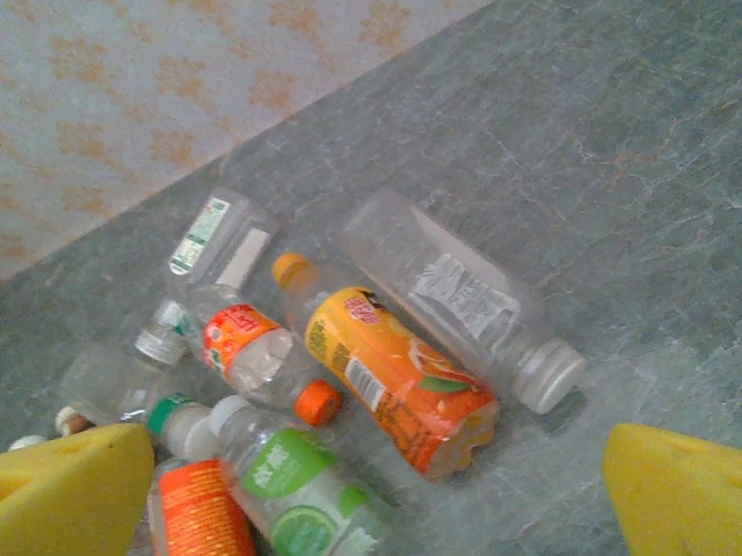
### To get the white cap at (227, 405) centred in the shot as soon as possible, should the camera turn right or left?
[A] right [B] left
B

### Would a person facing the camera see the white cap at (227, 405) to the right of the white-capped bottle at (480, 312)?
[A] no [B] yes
B

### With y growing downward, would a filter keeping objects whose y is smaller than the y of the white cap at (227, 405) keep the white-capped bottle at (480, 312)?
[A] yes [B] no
A

